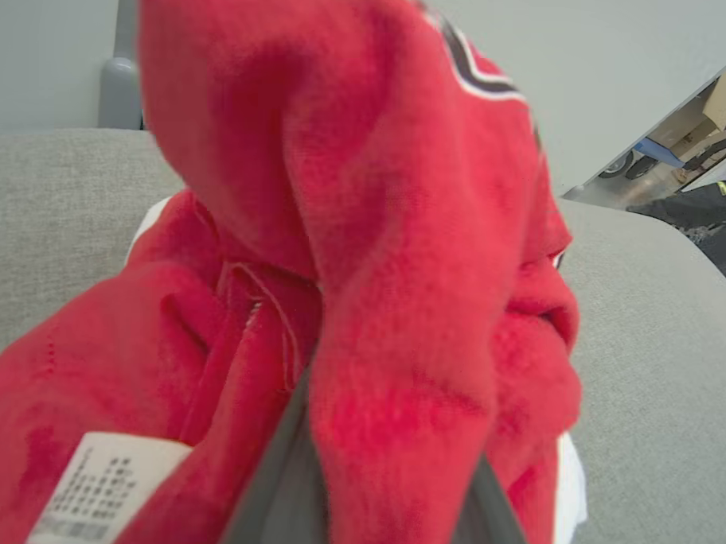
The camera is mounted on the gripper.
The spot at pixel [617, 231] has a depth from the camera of 46.7 centimetres.
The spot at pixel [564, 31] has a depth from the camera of 55.1 centimetres.
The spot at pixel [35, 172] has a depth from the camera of 16.2 centimetres.
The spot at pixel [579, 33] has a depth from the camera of 56.5 centimetres.
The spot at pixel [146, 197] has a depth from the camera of 17.1 centimetres.
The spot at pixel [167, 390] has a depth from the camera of 10.3 centimetres.
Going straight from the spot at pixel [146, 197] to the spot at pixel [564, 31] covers 62.8 centimetres.
